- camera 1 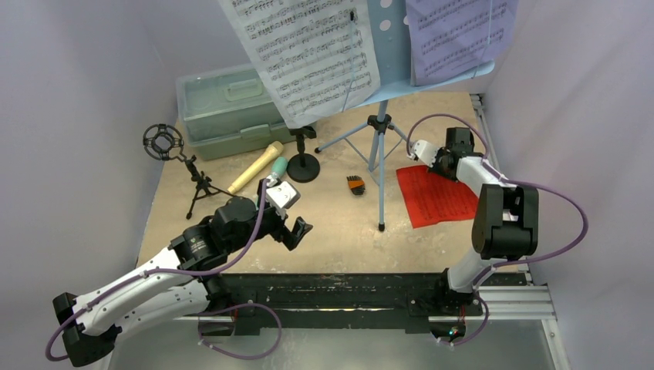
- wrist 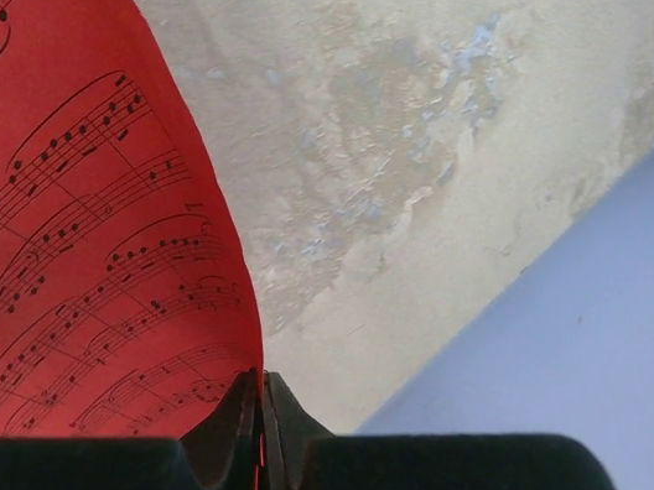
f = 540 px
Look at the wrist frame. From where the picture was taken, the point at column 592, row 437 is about 12.3 inches away.
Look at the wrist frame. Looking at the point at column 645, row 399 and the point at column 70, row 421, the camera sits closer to the point at column 70, row 421.
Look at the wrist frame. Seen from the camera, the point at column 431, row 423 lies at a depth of 13.6 inches.
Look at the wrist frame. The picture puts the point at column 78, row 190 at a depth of 5.4 inches.
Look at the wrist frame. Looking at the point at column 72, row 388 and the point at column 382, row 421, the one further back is the point at column 382, row 421.
